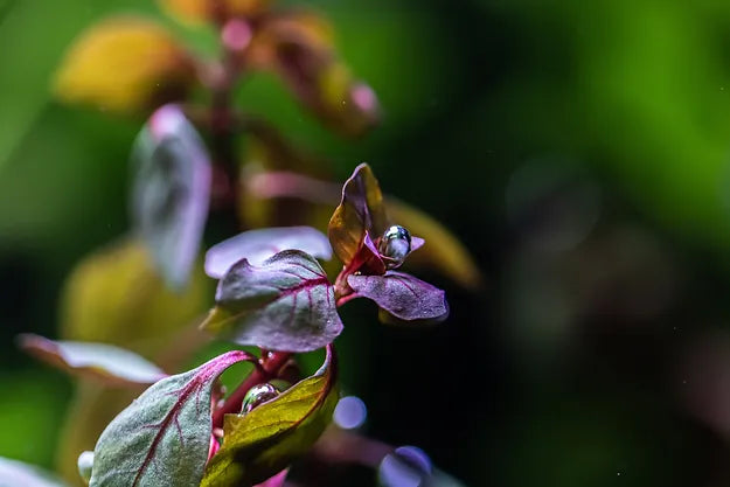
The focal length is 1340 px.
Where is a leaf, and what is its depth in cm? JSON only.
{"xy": [172, 192], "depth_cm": 15.0}
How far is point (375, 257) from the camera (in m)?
0.10
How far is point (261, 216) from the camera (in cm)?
17.6
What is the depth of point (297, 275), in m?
0.10
